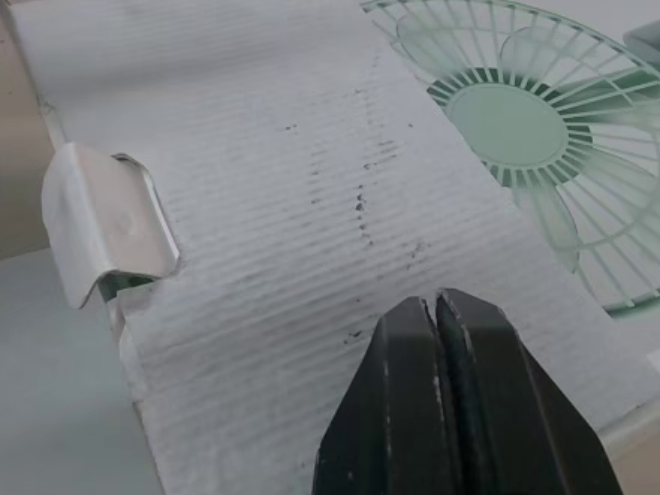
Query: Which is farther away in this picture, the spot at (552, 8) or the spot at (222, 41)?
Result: spot at (552, 8)
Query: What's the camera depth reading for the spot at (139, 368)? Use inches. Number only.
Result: 3.7
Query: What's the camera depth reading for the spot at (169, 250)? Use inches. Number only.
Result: 4.2
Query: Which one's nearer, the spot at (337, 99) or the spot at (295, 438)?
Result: spot at (295, 438)
